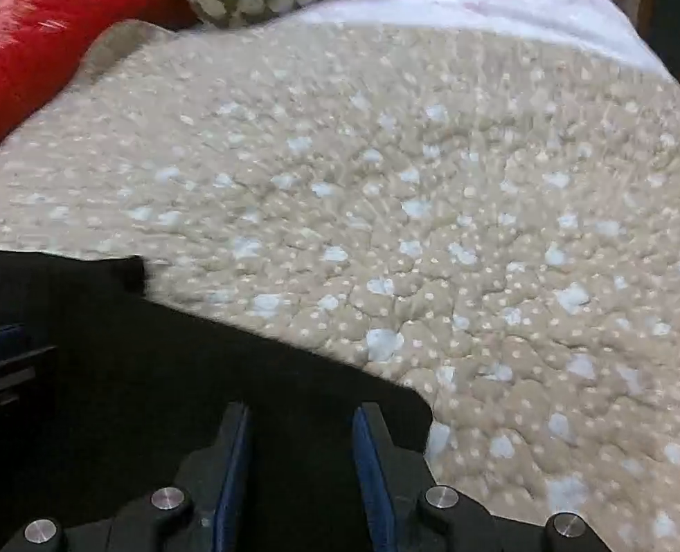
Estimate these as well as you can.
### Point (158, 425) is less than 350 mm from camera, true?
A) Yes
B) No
A

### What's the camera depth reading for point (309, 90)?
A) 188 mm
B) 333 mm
B

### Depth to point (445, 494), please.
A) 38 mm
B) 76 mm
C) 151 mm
B

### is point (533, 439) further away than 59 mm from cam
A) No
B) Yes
B

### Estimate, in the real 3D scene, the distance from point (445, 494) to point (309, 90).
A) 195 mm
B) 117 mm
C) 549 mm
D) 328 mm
D

